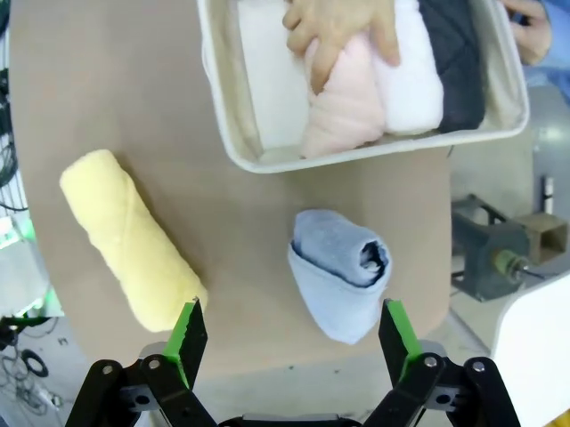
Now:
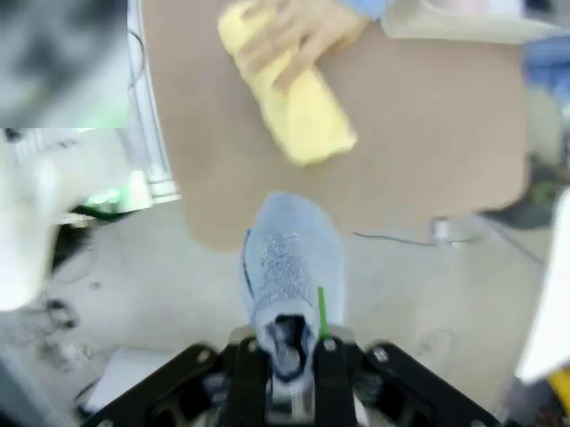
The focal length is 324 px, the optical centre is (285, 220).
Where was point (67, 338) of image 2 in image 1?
[37, 386]
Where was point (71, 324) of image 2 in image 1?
[40, 373]
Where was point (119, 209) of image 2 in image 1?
[44, 314]
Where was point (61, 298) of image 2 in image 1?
[32, 349]
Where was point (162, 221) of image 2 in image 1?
hidden
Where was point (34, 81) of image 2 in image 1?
out of view
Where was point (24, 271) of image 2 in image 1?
out of view
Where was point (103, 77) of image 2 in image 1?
[18, 188]
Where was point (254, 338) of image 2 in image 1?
on the gripper
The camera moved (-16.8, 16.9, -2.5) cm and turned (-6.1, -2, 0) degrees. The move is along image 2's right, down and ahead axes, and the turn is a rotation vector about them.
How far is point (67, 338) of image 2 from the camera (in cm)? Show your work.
Match in image 1: (37, 386)
Lens distortion: too large to triangulate
Depth ≈ 172.5 cm
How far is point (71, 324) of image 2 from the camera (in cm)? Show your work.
Match in image 1: (40, 373)
Lens distortion: too large to triangulate
Depth ≈ 168.4 cm
